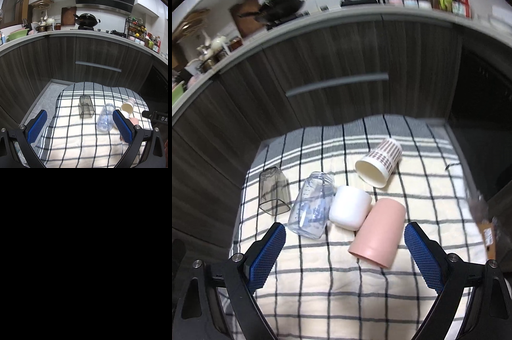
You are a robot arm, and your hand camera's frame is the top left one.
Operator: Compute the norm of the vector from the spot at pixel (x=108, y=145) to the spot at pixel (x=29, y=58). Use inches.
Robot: 35.6 in or so.
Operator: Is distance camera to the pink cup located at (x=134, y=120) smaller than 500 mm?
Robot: yes
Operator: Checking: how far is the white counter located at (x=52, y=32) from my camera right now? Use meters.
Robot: Approximately 0.740 m.
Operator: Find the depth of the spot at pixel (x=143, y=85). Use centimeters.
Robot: Looks like 91.7 cm.
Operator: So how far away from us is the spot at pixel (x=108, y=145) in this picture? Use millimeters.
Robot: It's about 245 mm away.
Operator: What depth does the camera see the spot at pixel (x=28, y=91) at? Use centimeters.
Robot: 69.2 cm or so.
